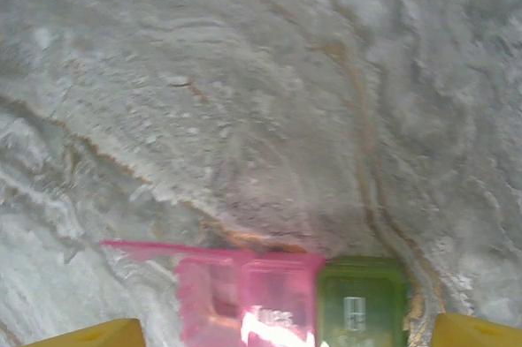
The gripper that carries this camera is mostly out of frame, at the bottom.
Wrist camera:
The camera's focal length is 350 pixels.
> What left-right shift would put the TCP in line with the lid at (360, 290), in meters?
right by 0.024
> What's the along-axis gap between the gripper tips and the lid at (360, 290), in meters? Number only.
0.020
